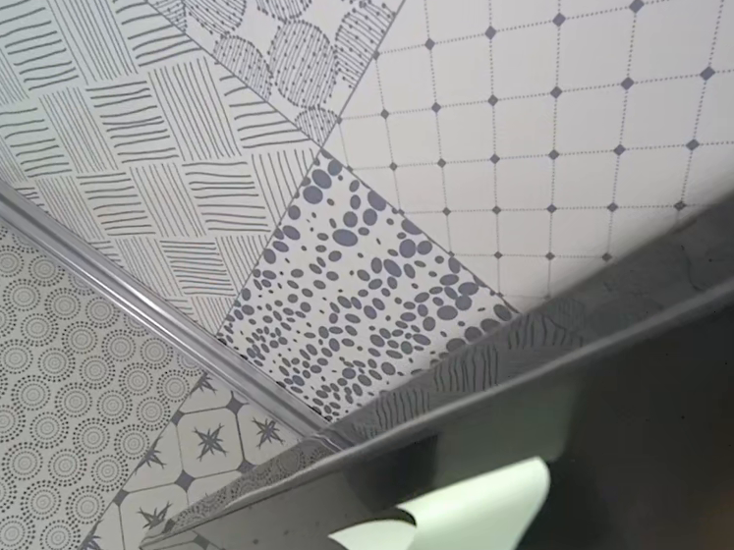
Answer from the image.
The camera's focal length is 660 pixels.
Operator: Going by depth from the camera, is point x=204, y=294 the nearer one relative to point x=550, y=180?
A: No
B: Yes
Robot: A
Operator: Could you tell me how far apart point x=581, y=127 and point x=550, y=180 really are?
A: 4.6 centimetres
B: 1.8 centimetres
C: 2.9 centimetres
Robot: A
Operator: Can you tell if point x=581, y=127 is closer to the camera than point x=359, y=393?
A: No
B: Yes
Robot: B
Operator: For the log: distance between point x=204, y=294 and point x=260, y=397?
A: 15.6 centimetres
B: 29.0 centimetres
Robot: A
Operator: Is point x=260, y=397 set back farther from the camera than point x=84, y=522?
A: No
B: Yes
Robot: B
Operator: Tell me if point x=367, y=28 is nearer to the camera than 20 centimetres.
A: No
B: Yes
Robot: A
